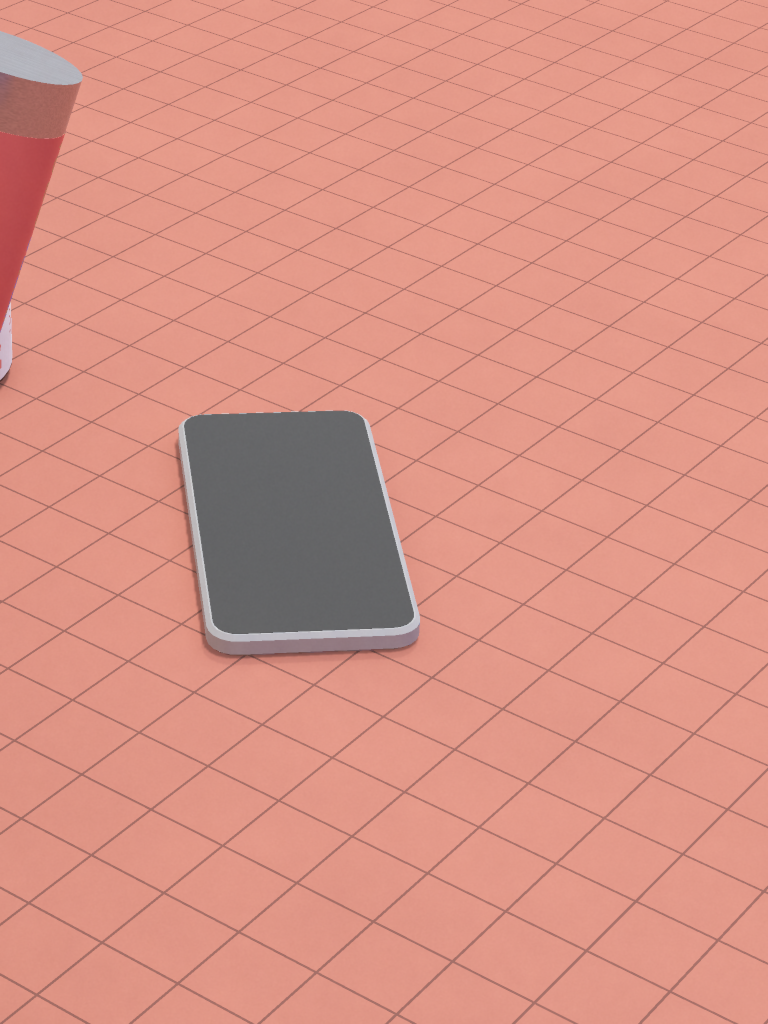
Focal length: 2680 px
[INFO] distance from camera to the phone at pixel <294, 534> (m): 0.894
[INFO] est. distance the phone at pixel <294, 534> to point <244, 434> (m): 0.067
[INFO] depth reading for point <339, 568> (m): 0.877
